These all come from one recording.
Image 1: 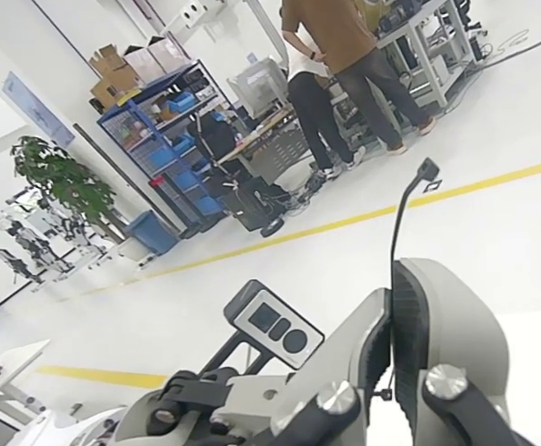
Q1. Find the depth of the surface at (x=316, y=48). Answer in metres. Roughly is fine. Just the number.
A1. 3.3

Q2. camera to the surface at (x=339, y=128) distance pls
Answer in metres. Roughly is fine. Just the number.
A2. 4.3

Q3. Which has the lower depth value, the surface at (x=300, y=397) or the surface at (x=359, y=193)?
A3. surface at (x=300, y=397)

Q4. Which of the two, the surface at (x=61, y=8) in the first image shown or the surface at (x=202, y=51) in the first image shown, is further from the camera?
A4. surface at (x=202, y=51) in the first image shown

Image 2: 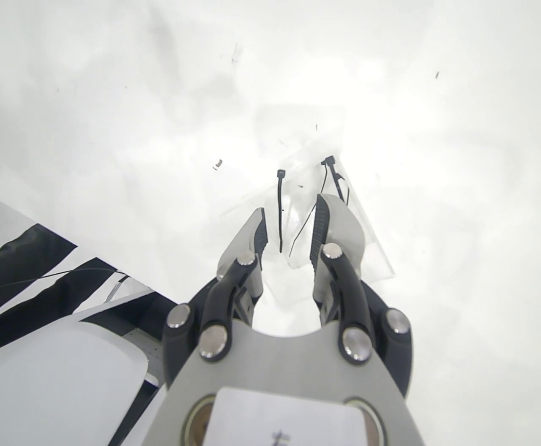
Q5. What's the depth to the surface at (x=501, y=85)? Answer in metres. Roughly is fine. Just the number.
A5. 0.1

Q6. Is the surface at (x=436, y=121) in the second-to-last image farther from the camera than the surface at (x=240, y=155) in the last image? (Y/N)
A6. Y

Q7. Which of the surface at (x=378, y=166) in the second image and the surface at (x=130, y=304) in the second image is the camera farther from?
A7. surface at (x=130, y=304) in the second image

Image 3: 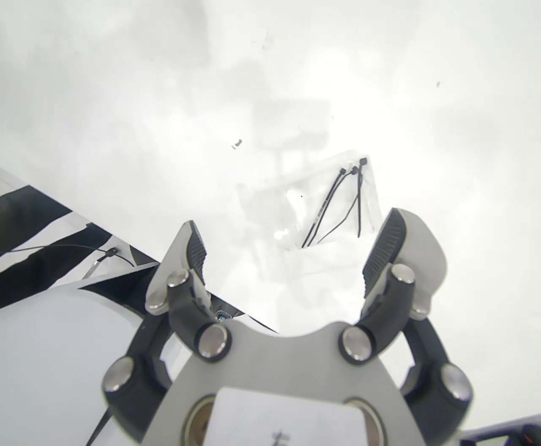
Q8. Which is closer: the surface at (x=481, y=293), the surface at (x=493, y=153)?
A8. surface at (x=493, y=153)

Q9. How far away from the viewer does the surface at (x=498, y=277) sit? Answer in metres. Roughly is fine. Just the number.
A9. 0.2

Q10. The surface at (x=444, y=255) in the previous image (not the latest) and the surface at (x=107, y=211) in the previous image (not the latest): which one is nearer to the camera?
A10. surface at (x=444, y=255) in the previous image (not the latest)

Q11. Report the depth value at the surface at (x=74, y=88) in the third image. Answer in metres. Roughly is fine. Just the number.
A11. 0.2

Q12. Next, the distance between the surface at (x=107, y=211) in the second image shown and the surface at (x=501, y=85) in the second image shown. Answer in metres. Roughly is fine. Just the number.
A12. 0.4

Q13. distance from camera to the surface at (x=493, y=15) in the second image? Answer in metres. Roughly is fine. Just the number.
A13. 0.1

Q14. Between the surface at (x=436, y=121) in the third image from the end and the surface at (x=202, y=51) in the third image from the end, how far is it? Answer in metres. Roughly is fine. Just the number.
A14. 3.9

